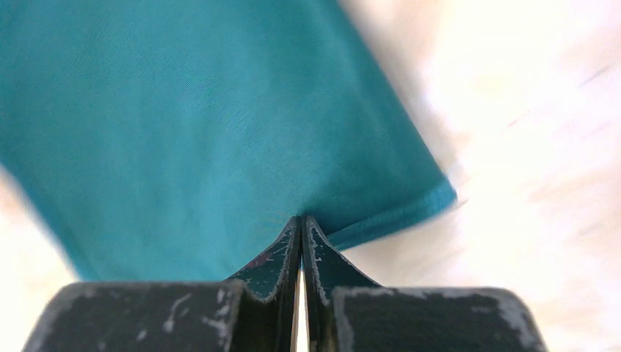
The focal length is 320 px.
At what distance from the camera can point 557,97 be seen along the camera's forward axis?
0.11 m

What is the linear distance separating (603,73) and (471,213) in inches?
2.51

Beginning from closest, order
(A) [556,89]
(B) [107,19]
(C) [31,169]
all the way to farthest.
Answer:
(A) [556,89]
(B) [107,19]
(C) [31,169]

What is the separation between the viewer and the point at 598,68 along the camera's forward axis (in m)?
0.10

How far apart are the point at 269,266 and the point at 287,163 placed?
67 mm

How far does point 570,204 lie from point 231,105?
0.476 ft

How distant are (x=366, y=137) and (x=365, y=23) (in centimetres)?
4.4

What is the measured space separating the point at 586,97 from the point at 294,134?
108 mm

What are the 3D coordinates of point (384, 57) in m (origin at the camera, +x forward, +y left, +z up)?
(0.124, -0.029, 0.047)

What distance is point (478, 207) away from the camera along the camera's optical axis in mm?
128

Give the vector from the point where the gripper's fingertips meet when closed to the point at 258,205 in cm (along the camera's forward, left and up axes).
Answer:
(0.8, 2.2, 0.7)

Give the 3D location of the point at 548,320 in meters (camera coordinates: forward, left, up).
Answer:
(0.130, -0.099, -0.059)

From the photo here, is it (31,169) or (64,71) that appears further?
(31,169)

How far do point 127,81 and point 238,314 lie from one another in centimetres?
17.1

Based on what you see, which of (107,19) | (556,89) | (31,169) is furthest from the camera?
(31,169)

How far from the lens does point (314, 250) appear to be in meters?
0.10

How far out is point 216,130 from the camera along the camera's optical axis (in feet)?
0.50

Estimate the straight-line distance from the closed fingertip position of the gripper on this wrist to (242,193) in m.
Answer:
0.03

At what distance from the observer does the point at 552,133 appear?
0.373ft

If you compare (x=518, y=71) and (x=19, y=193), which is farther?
(x=19, y=193)

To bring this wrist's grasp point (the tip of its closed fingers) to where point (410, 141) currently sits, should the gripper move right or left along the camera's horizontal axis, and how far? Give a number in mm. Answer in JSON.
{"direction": "right", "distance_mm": 44}

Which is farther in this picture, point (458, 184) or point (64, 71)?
point (64, 71)

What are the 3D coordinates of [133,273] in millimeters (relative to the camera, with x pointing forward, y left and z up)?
(201, 113, -61)

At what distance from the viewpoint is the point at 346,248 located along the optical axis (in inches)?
5.77

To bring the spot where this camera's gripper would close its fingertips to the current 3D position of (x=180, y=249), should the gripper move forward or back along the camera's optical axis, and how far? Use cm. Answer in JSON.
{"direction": "forward", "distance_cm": 3.4}

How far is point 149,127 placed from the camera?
0.550 feet

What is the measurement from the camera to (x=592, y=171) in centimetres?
11.3
